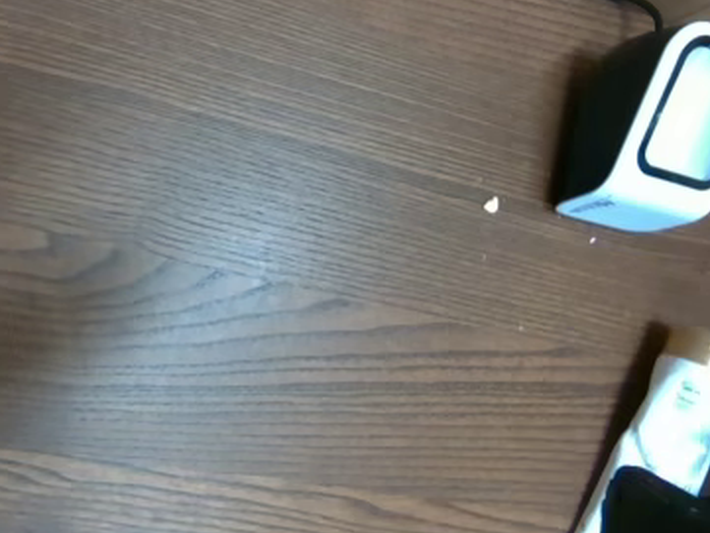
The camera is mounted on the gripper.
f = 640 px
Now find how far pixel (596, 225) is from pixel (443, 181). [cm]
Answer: 13.1
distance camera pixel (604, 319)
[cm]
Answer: 49.9
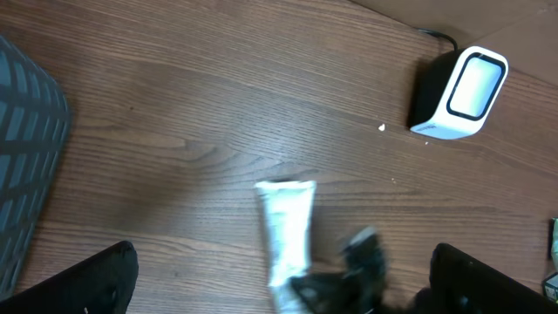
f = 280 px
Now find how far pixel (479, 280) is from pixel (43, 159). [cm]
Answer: 32.9
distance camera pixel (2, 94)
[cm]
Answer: 17.3
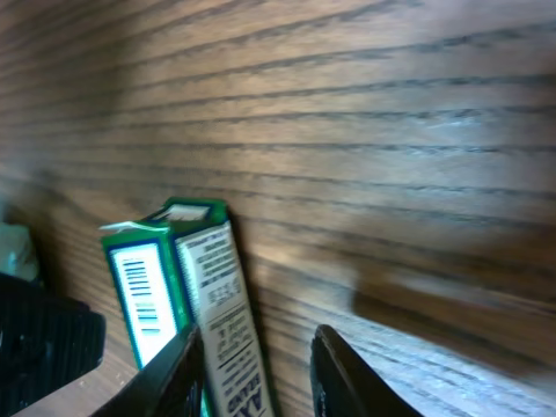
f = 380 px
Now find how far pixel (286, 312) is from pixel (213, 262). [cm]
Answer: 2.9
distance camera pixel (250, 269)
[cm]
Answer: 12.2
